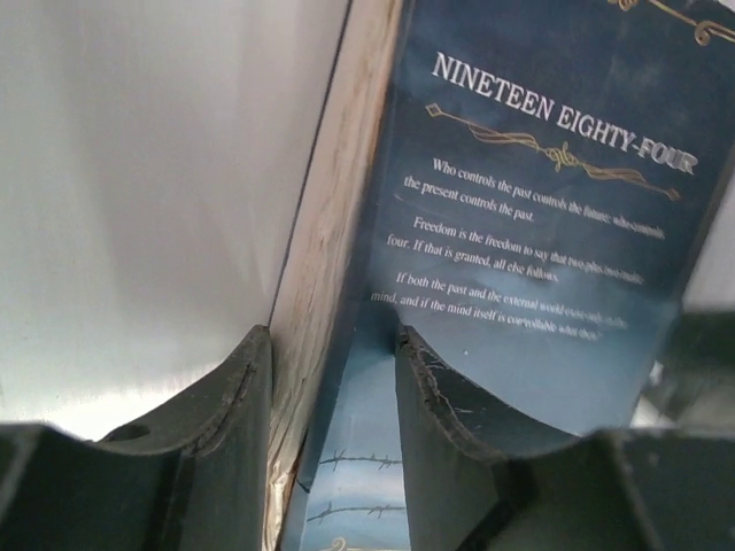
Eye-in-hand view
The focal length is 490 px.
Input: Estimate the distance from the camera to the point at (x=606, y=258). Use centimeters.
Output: Its depth is about 15.9 centimetres.
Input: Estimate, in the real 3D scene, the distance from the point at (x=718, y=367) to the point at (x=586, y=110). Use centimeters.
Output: ~12.1 centimetres
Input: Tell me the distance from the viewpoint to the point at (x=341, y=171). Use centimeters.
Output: Roughly 12.7 centimetres.
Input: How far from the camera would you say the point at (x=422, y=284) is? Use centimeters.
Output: Roughly 13.8 centimetres from the viewpoint.
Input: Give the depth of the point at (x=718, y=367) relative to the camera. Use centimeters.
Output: The depth is 19.4 centimetres.
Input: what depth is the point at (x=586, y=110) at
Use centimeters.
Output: It's 14.2 centimetres away.
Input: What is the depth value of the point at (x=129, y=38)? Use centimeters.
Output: I'd estimate 11.2 centimetres.
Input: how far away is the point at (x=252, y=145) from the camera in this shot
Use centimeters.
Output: The camera is 12.9 centimetres from the point at (x=252, y=145).
